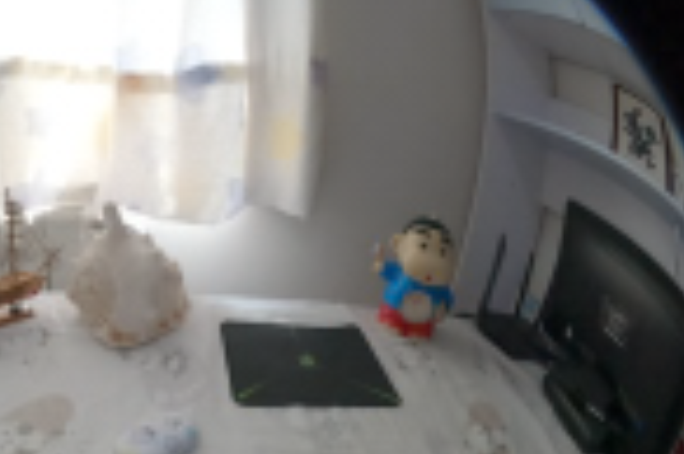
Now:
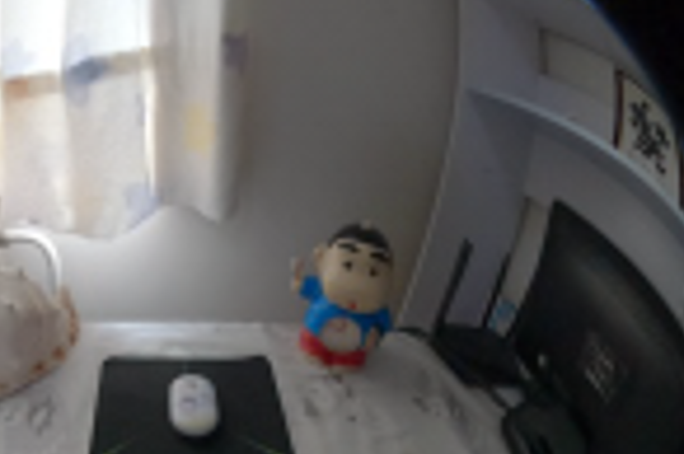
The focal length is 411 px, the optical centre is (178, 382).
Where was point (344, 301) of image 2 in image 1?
[421, 276]
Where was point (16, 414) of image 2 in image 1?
[150, 360]
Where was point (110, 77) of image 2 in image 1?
[222, 82]
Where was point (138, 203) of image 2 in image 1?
[236, 196]
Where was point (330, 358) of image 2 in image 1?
[406, 329]
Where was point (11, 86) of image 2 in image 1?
[126, 80]
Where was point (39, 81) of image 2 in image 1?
[153, 80]
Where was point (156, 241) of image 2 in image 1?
[239, 236]
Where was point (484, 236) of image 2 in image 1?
[514, 236]
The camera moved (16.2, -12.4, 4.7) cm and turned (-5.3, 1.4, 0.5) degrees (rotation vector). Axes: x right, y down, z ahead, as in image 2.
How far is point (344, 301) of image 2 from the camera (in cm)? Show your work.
Match in image 1: (421, 276)
Lens distortion: too large to triangulate
Depth by eye ≈ 53.2 cm
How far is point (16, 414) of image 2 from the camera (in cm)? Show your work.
Match in image 1: (150, 360)
Lens distortion: too large to triangulate
Depth by eye ≈ 51.9 cm
